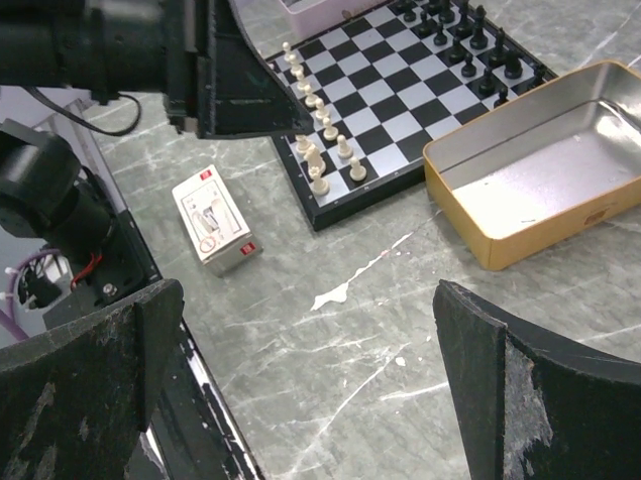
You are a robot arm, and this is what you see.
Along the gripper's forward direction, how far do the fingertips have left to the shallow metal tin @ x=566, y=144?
24.1 cm.
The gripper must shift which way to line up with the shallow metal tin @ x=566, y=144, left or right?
Right.
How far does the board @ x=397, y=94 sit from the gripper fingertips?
37.6 cm.
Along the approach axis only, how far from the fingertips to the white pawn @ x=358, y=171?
23.7 cm.
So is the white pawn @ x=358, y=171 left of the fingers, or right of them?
Right.
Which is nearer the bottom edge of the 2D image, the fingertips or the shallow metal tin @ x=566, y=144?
The fingertips.
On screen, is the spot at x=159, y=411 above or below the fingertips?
Below.
